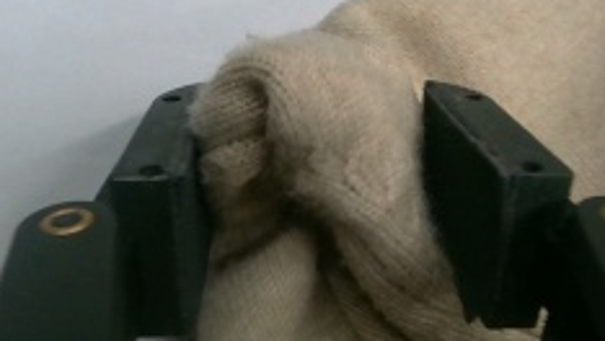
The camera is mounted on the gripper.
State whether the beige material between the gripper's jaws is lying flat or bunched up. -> Bunched up
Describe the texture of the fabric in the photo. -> Ribbed, slightly fuzzy knit
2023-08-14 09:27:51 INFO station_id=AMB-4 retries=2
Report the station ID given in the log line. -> The station ID in the log line is AMB-4.
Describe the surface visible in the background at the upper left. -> Plain, pale whitish-grey surface
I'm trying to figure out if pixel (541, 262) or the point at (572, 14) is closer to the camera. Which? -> Pixel (541, 262)
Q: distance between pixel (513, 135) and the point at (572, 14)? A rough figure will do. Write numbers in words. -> Eighty-seven millimetres
